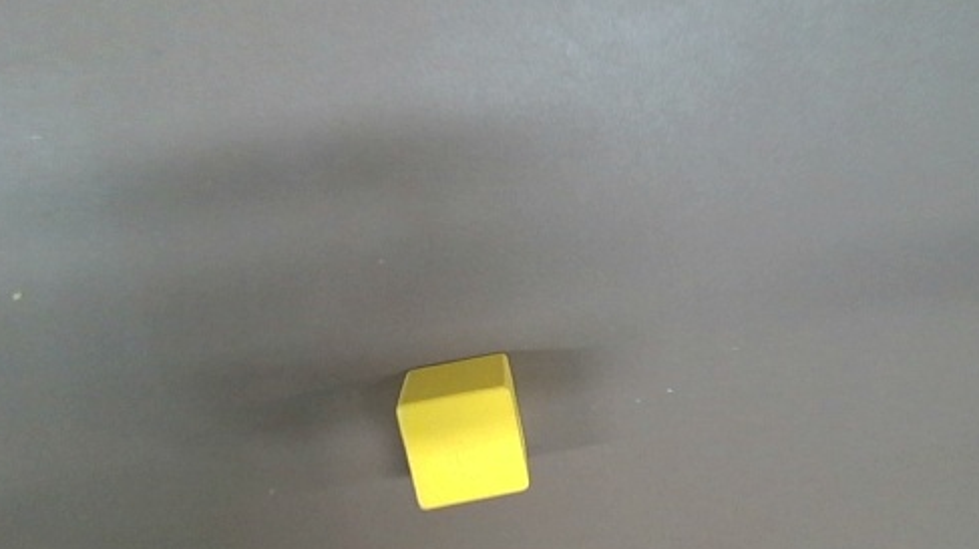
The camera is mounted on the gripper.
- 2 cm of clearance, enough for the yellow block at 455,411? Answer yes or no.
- no
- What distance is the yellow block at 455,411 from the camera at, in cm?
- roughly 33.9 cm
